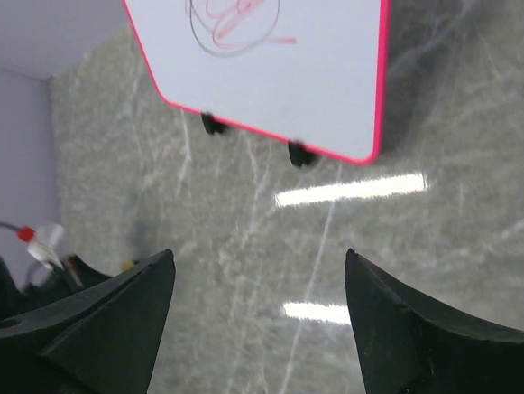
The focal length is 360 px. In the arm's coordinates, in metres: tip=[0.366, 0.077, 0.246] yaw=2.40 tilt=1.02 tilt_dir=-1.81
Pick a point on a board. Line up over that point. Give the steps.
Board: pixel (282, 70)
Where the gripper would land: (421, 228)
Gap right in the image: about -0.103 m
Gap up in the image: about 0.148 m
Image right, in the arm's axes = (cos(yaw), sin(yaw)) = (cos(2.40), sin(2.40)) = (-0.737, 0.675)
Image up, in the arm's axes = (-sin(yaw), cos(yaw)) = (-0.675, -0.737)
Move = gap right * image right + gap up * image up = -0.103 * (-0.737, 0.675) + 0.148 * (-0.675, -0.737) = (-0.024, -0.179) m
Target = tip + move = (0.366, 0.077) + (-0.024, -0.179) = (0.342, -0.102) m
Distance to move = sqrt((-0.024)^2 + (-0.179)^2) = 0.181 m
Lined up before moving (within 0.02 m)? 0.181 >= 0.02, so no
